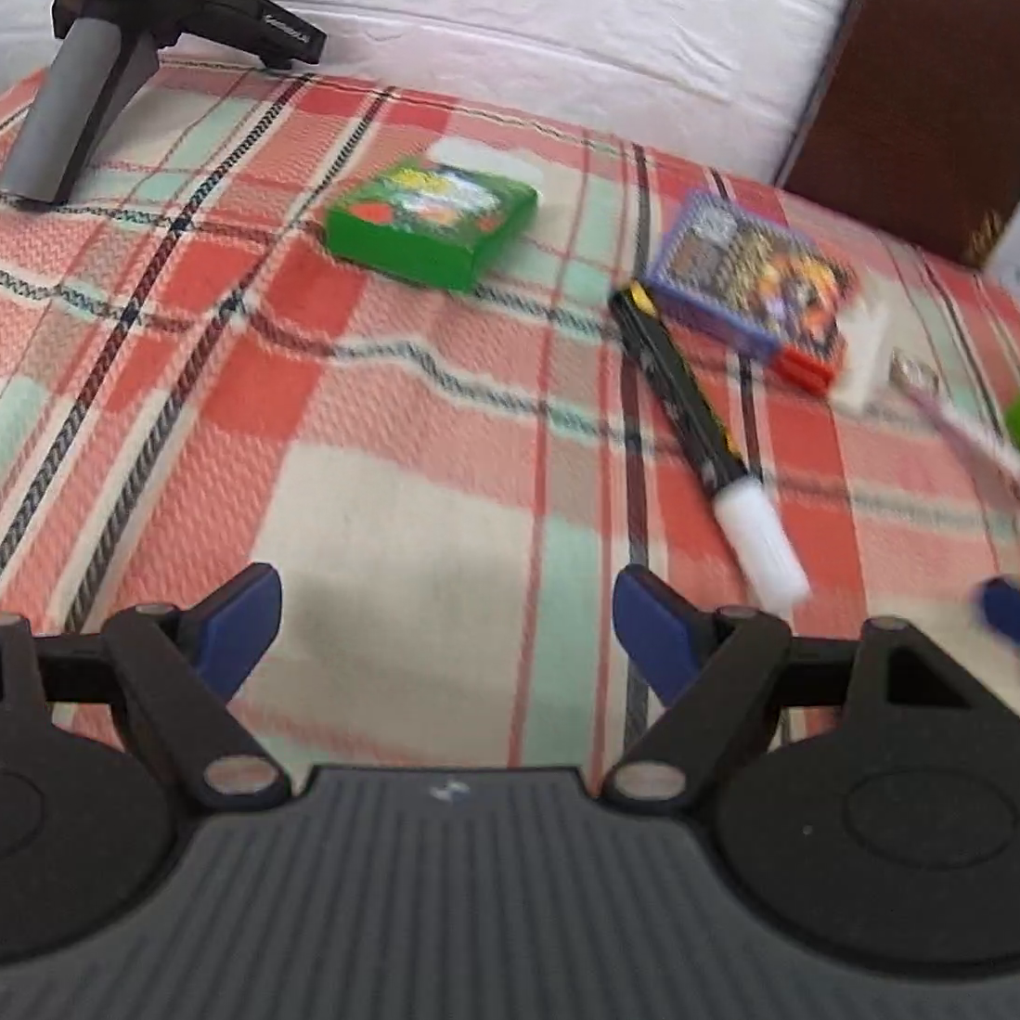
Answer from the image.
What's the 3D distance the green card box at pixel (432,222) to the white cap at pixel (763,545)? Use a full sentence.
The actual distance between the green card box and the white cap is close to 15.5 cm.

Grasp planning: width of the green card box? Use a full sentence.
To grasp the green card box, the gripper must open about 7.0 cm.

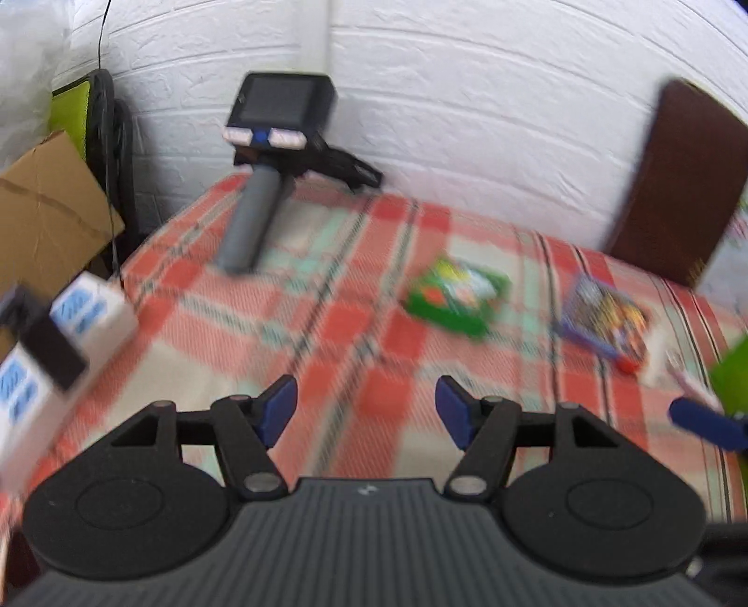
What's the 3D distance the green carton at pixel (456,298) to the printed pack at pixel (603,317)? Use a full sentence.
The actual distance between the green carton and the printed pack is close to 13.4 cm.

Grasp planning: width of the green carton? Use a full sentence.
To grasp the green carton, the gripper must open about 6.2 cm.

